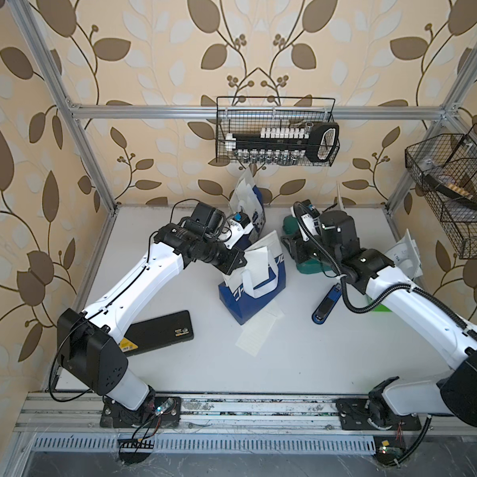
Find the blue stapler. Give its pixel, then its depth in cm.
(330, 299), 92.2 cm
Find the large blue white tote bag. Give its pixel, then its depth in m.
(246, 195), 1.008 m
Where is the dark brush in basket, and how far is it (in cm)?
(453, 191), 75.9 cm
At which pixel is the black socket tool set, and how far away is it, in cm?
(315, 141), 85.3 cm
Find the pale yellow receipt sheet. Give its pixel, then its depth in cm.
(253, 332), 89.6 cm
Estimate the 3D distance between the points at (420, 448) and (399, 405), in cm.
20.5
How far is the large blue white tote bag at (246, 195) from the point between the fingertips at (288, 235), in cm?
26.6
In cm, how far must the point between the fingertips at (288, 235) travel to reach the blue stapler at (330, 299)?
28.1
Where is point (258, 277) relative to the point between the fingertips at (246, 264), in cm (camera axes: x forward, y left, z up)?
0.8, -3.3, -3.6
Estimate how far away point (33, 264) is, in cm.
79.5
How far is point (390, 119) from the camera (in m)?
0.984
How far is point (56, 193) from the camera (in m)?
0.917
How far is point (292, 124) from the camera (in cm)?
95.8
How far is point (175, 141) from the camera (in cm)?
103.1
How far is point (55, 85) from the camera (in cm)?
86.0
